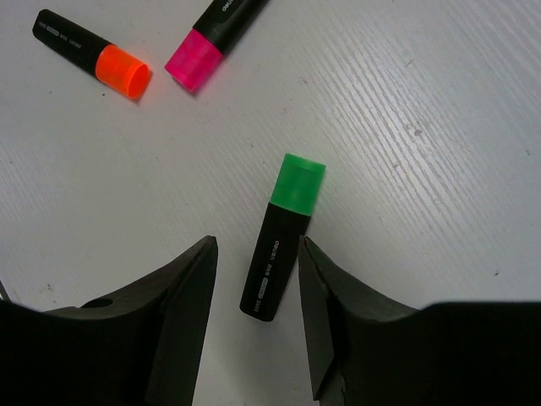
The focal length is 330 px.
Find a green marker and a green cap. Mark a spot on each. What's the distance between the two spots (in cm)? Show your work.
Green marker: pixel (290, 209), depth: about 19.9 cm
Green cap: pixel (301, 175), depth: about 19.8 cm
Offset in the image plane: about 2.1 cm
Depth offset = 19.9 - 19.8 = 0.1 cm
Distance = sqrt(offset in the image plane^2 + depth offset^2) = sqrt(2.1^2 + 0.1^2) = 2.1 cm
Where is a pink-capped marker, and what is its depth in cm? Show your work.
Pixel: (222, 24)
Edge pixels: (197, 21), (231, 48)
Size in pixels = sqrt((231 - 197)^2 + (48 - 21)^2) = 43 px
Real size: about 2.7 cm
Depth = focal length * real size / size in pixels = 330 * 2.7 / 43 = 20.7 cm
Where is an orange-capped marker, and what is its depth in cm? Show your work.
Pixel: (100, 58)
Edge pixels: (81, 68), (100, 37)
Size in pixels = sqrt((100 - 81)^2 + (68 - 37)^2) = 36 px
Real size: about 2.6 cm
Depth = focal length * real size / size in pixels = 330 * 2.6 / 36 = 23.8 cm
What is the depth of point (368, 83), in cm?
19.8
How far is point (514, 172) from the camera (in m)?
0.180
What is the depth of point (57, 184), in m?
0.262
